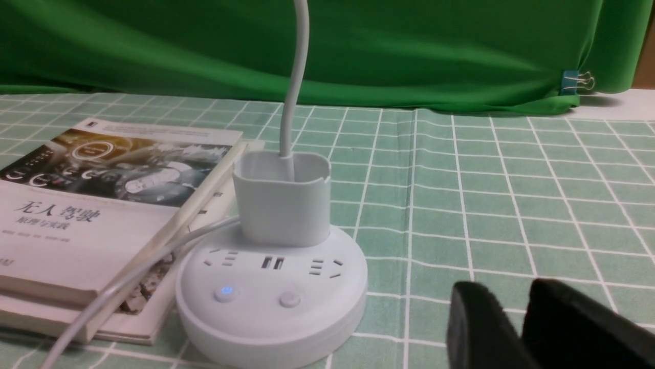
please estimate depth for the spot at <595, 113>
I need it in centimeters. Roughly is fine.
That's 60 cm.
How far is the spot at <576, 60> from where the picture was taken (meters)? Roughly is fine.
Somewhere near 0.58 m.
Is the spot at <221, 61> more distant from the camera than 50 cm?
yes
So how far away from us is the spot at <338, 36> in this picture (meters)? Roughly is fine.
About 0.61 m.
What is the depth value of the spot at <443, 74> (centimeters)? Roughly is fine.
The depth is 61 cm.
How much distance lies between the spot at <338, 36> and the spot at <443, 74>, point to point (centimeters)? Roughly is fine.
Around 15 cm, point to point.
